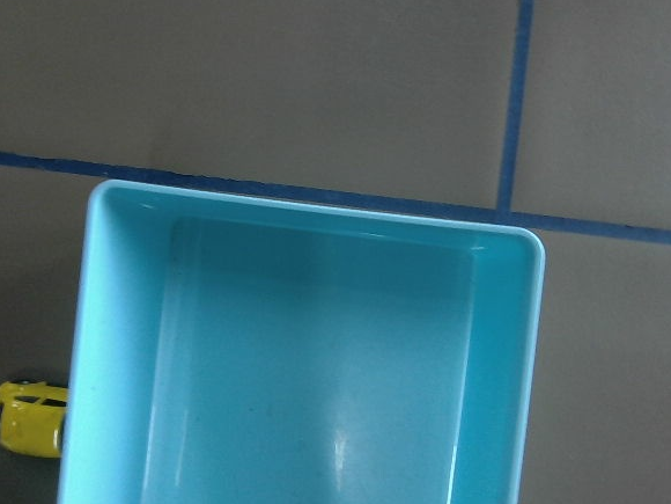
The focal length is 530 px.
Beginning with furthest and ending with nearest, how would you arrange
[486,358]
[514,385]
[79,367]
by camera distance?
[486,358], [514,385], [79,367]

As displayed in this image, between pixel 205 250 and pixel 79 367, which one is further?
pixel 205 250

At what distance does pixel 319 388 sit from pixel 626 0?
0.35 m

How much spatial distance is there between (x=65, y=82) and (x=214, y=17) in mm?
121

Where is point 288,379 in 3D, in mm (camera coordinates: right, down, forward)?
(-34, 93, 389)

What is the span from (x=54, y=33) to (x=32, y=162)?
9.8 cm

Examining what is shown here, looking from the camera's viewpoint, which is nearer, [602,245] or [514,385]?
[514,385]

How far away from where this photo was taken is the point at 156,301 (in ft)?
1.26

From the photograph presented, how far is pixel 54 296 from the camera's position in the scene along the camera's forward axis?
15.68 inches

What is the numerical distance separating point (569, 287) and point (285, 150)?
22.7 cm

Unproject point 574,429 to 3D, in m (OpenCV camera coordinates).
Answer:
(0.171, 0.127, 0.382)

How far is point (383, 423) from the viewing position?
0.39 meters

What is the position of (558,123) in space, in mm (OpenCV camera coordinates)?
(159, -92, 383)

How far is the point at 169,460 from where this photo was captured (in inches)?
15.43

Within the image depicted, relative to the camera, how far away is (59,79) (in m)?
0.40

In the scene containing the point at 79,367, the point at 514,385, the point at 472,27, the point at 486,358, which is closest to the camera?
the point at 79,367

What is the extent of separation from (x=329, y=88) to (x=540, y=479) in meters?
0.32

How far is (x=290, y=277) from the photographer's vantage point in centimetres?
38.9

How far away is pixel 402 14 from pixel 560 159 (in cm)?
15.4

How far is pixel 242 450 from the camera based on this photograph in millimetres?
390

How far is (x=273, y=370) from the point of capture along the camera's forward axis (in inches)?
15.33

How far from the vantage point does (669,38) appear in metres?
0.38
